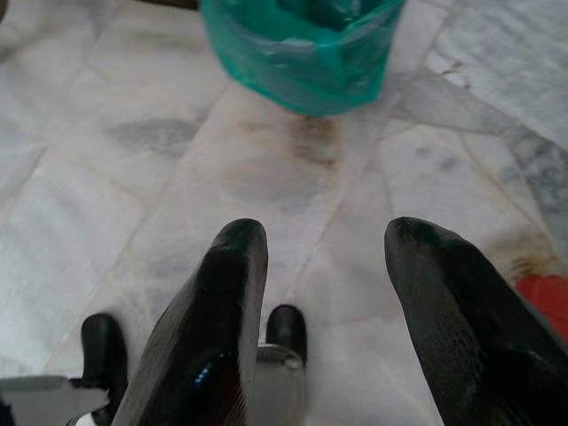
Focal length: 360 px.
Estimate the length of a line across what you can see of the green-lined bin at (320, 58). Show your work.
Real span ≈ 23.3 cm
Edges: (218, 58), (387, 58)
Span in pixels = 387 - 218 = 169 px
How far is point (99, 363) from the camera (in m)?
0.590
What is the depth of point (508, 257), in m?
0.637
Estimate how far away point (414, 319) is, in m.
0.085
